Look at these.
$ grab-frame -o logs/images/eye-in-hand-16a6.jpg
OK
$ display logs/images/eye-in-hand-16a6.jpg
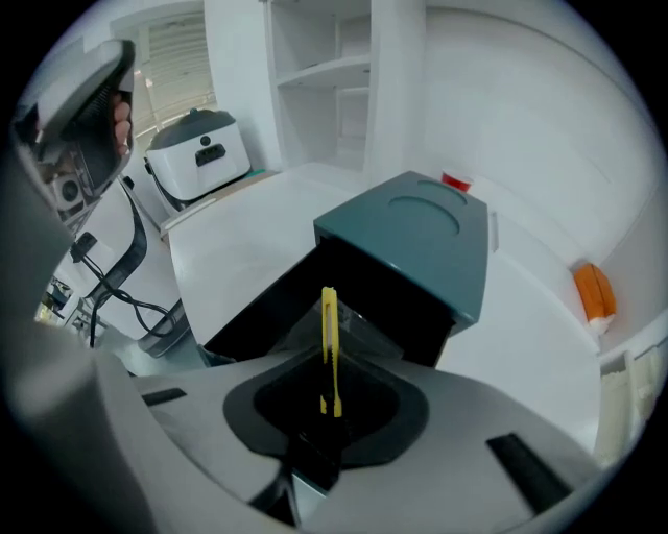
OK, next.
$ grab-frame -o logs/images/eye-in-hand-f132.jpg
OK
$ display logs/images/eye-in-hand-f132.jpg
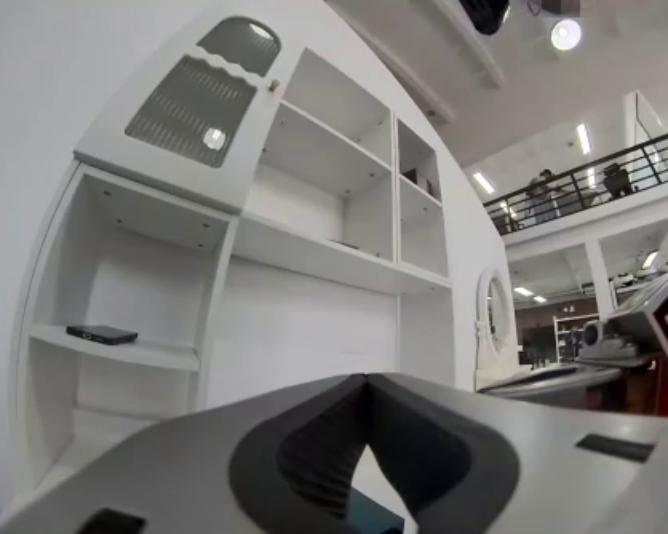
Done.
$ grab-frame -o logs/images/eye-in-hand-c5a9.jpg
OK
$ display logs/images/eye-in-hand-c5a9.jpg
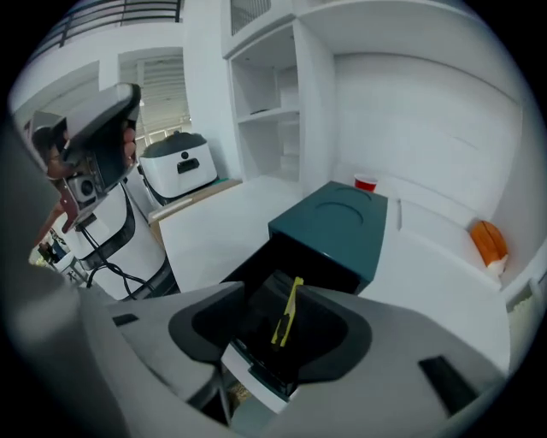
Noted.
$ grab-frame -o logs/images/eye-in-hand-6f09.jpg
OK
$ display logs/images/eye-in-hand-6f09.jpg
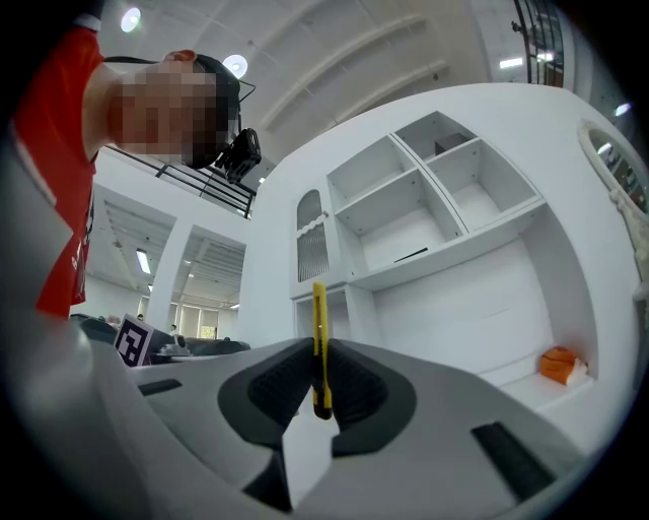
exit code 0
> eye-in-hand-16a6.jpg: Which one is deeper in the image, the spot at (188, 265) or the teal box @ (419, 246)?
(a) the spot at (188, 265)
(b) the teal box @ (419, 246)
a
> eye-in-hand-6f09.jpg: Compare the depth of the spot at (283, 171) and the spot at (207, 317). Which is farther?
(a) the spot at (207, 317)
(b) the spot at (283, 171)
a
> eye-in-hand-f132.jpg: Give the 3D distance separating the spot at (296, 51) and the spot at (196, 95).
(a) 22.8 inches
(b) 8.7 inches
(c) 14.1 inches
c
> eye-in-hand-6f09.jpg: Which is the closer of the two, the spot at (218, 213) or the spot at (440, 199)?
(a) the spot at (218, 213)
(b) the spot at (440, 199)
b
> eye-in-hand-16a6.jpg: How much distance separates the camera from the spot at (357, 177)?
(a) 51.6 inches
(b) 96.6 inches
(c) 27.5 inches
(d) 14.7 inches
d
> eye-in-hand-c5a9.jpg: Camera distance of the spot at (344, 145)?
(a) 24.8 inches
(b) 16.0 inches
b
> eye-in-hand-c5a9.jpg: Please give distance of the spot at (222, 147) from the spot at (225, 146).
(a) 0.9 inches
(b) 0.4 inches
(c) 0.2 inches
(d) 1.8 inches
d
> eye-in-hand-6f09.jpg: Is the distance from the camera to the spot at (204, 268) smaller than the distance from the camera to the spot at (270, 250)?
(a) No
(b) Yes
a
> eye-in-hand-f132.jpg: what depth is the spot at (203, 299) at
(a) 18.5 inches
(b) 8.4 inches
a
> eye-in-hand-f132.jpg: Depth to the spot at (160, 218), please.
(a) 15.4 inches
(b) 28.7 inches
a
